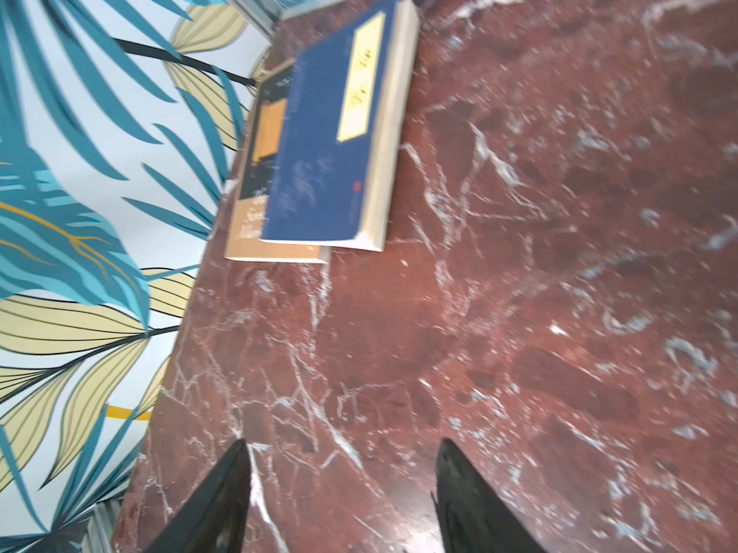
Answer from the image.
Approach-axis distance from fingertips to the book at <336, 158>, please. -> Approx. 0.207 m.
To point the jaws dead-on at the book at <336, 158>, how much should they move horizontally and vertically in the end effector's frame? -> 0.004 m to the left, 0.053 m up.
